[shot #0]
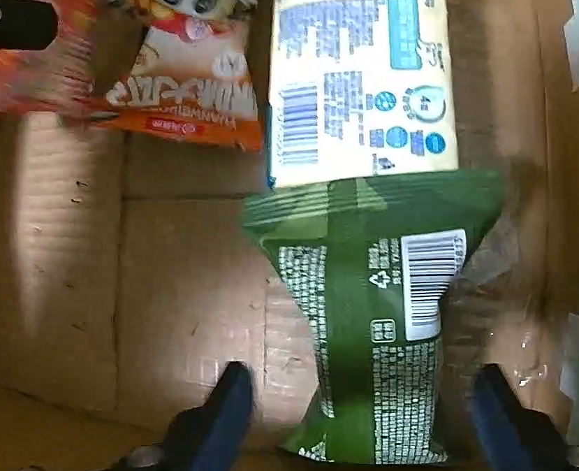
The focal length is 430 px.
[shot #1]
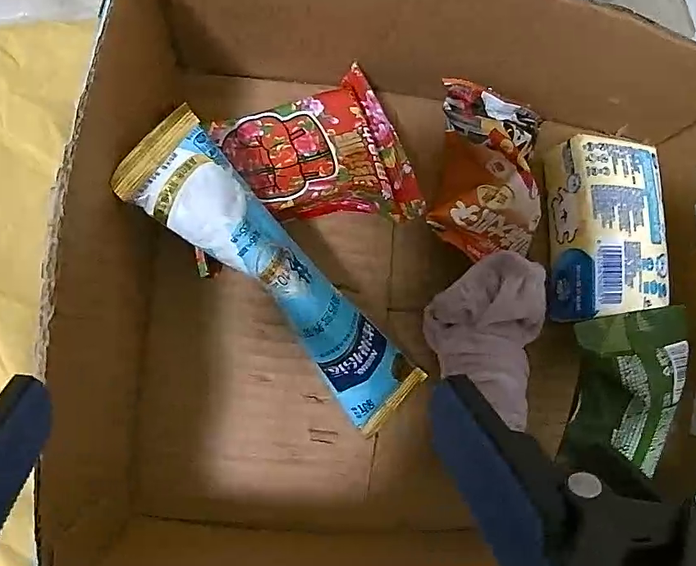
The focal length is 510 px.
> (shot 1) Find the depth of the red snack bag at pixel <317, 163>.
The scene depth at the red snack bag at pixel <317, 163> is 22.2 centimeters.
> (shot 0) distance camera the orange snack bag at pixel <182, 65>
In camera coordinates, the orange snack bag at pixel <182, 65> has a depth of 15.8 centimeters.
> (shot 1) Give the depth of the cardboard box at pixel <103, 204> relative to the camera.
The range from the camera to the cardboard box at pixel <103, 204> is 16.1 centimeters.
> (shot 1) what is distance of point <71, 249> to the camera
The distance from the camera to point <71, 249> is 14.0 centimeters.
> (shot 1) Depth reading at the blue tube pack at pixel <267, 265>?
From the lens, the blue tube pack at pixel <267, 265> is about 19.1 centimeters away.
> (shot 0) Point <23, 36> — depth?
Along the camera's viewing axis, point <23, 36> is 12.1 centimeters out.
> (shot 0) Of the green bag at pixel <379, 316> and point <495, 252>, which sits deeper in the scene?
Checking the green bag at pixel <379, 316> against point <495, 252>, the farther from the camera turns out to be point <495, 252>.
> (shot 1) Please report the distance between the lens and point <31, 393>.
The z-distance from the camera to point <31, 393> is 8.8 centimeters.
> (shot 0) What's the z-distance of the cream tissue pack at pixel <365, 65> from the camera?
The distance from the camera to the cream tissue pack at pixel <365, 65> is 12.7 centimeters.
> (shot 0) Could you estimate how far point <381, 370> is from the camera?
From where the picture was taken, point <381, 370> is about 11.2 centimeters away.
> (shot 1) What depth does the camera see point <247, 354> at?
Point <247, 354> has a depth from the camera of 23.7 centimeters.
